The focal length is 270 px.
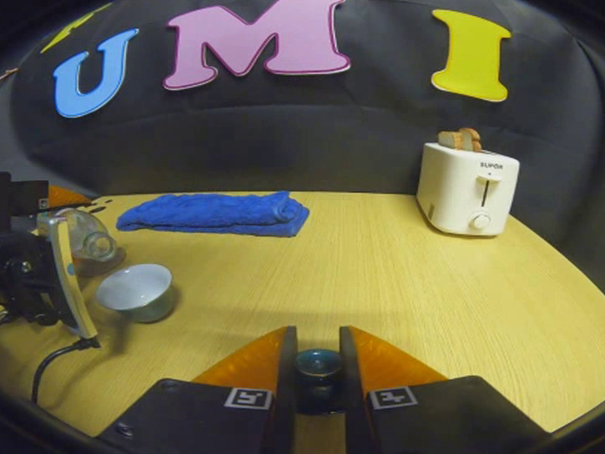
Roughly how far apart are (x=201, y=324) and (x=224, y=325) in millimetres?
26

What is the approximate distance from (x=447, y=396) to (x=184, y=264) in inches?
14.58

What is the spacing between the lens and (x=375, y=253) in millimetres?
381

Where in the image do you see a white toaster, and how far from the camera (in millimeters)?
(466, 187), 351 millimeters

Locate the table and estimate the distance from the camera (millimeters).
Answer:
(407,285), 301 millimeters

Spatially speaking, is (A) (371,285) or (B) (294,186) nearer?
(A) (371,285)

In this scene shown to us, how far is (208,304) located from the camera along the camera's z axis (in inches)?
11.12

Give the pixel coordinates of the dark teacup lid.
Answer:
(319, 366)

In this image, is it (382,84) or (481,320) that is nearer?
(481,320)

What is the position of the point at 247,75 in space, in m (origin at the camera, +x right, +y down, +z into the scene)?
(-0.111, -0.353, 0.475)

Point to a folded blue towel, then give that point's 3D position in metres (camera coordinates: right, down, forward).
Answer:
(214, 213), at (-0.156, -0.031, 0.476)

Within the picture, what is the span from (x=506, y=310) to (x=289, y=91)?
1.804ft

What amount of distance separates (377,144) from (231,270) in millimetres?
416

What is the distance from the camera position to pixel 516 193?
53.7cm

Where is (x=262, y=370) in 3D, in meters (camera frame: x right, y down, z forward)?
(-0.016, 0.062, 0.091)

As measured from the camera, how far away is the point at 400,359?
0.097 meters

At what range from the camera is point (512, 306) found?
237mm

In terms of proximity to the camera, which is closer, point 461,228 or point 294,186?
point 461,228

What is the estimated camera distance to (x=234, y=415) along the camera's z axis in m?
0.057

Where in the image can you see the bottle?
(84, 239)

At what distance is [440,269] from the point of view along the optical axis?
1.077 ft

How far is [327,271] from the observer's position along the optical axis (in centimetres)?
34.3
